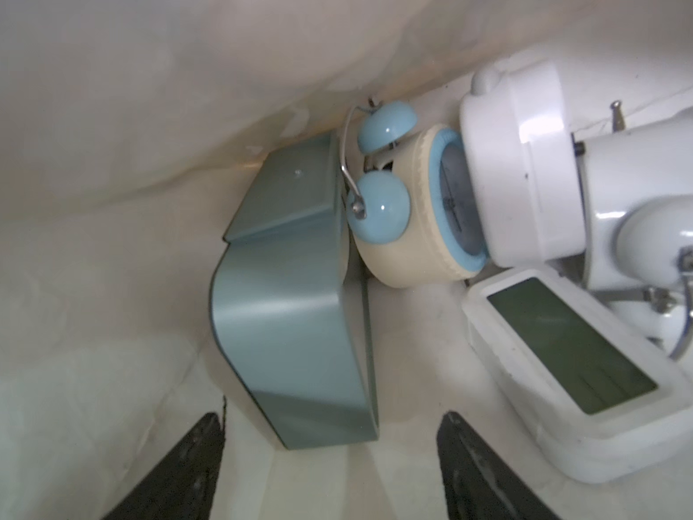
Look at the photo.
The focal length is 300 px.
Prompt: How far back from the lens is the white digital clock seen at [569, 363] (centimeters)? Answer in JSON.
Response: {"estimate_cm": 12.1}

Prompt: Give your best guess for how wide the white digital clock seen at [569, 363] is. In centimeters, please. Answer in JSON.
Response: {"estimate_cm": 5.6}

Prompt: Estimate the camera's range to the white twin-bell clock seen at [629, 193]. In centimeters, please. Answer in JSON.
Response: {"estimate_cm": 12.6}

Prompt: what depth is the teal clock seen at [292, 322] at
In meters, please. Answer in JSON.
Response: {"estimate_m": 0.092}

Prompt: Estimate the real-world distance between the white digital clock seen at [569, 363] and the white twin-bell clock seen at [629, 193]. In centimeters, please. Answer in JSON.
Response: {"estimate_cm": 7.2}

